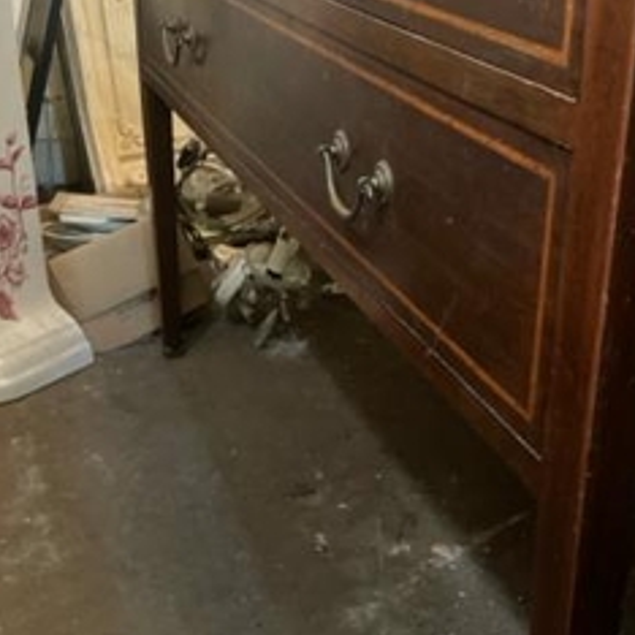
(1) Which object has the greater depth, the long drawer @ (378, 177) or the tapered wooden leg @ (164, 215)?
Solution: the tapered wooden leg
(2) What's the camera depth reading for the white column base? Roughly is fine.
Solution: About 2.0 metres from the camera.
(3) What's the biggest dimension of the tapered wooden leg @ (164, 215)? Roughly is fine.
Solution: I'd say 0.4 metres.
